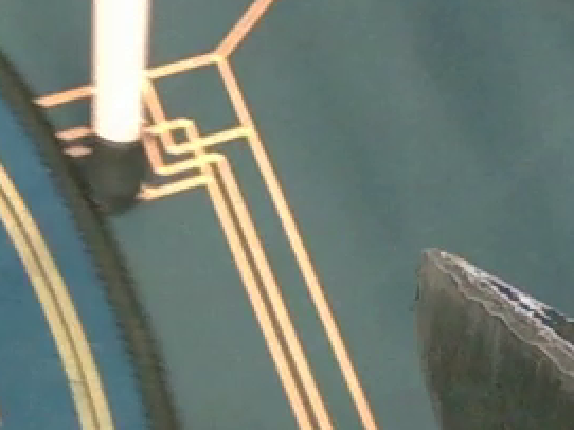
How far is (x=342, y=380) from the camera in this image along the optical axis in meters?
0.282

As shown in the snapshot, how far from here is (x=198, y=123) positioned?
0.971ft

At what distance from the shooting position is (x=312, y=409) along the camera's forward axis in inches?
10.92

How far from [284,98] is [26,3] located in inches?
3.60

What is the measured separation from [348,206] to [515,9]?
102 millimetres

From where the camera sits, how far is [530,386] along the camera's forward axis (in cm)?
11.1

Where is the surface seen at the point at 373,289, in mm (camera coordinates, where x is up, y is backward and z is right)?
(-23, -294, 26)

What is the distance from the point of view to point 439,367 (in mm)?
143

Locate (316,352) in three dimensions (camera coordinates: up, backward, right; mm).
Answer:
(-41, -283, 8)

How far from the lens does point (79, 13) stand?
0.298 m

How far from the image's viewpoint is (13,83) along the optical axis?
281 millimetres

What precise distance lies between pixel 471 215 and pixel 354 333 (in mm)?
57

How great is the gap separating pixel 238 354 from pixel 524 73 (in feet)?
0.470

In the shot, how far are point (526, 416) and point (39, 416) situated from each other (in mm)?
175

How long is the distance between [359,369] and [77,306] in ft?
0.284

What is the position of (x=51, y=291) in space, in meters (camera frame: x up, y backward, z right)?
(-0.022, -0.265, -0.069)

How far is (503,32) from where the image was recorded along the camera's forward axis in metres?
0.334

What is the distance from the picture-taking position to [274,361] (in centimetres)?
27.9
